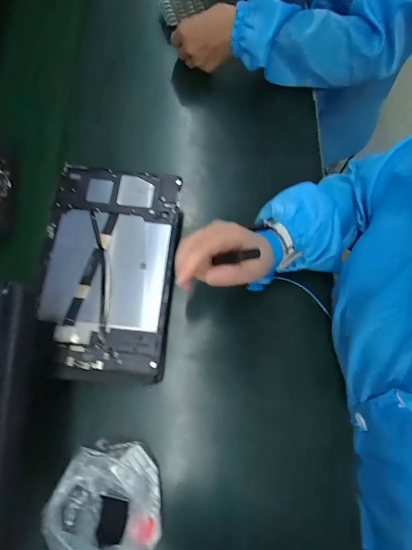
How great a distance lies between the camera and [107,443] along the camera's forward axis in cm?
37.4

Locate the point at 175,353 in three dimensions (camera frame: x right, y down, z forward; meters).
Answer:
(-0.038, 0.097, 0.412)

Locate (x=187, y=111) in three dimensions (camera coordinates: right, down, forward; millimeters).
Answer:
(-31, -267, 537)

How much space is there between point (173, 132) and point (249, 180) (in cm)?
14.3

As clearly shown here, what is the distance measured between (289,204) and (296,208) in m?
0.01

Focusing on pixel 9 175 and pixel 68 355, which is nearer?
pixel 68 355

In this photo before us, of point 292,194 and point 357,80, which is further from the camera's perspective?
point 357,80

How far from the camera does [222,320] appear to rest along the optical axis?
1.373ft

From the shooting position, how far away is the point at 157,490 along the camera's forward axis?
35.5 cm

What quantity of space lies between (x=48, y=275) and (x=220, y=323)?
8.31 inches

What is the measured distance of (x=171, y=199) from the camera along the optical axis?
40.9 cm

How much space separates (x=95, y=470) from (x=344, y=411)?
0.29 metres

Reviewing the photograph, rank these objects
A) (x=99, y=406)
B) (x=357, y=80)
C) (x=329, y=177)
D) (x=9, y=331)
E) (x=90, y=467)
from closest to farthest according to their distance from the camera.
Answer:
1. (x=9, y=331)
2. (x=90, y=467)
3. (x=99, y=406)
4. (x=329, y=177)
5. (x=357, y=80)

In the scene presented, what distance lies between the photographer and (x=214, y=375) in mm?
416

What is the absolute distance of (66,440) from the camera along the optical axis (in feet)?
1.17

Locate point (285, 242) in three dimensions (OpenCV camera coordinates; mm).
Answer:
(87, -35, 360)

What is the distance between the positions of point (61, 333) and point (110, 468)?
150mm

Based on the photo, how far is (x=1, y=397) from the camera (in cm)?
25.1

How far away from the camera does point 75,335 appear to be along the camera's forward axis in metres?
0.36

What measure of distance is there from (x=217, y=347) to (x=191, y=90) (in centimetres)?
41.4

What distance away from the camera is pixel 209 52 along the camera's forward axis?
0.48 m

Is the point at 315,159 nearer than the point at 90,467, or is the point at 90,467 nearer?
the point at 90,467

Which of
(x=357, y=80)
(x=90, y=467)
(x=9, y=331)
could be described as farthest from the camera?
(x=357, y=80)
